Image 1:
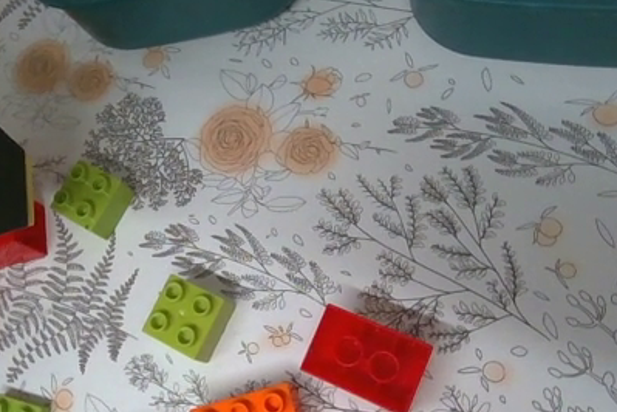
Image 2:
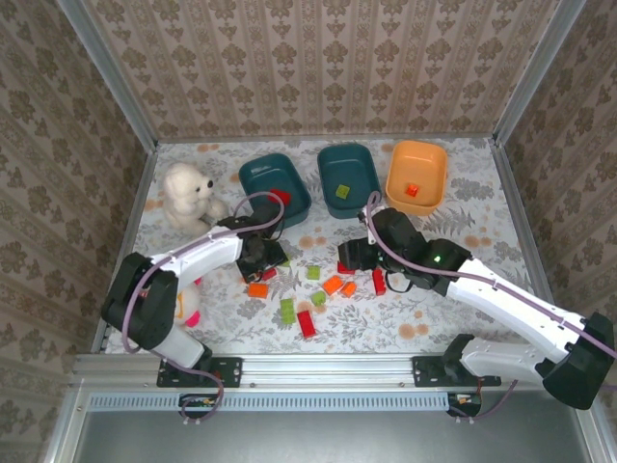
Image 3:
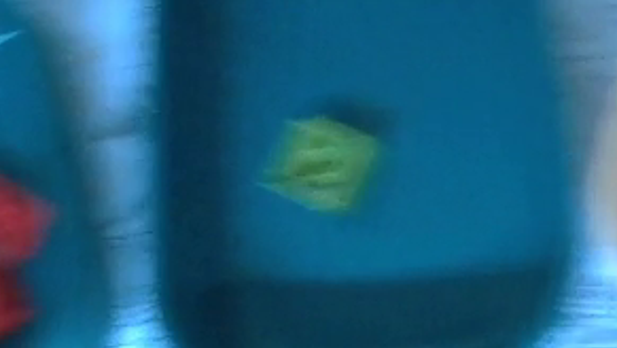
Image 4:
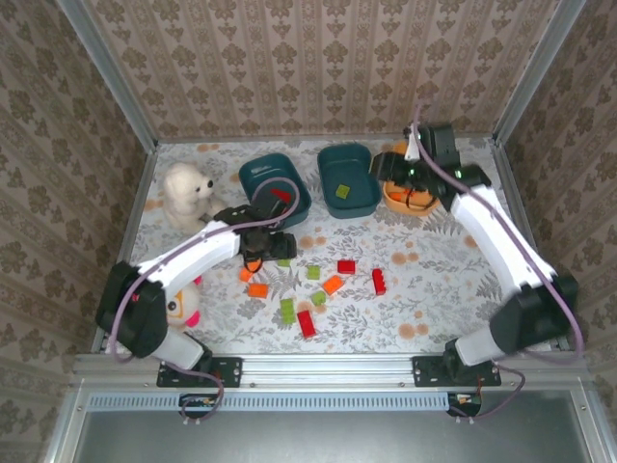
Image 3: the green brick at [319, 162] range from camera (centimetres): 35.7
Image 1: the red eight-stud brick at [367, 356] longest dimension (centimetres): 4.8
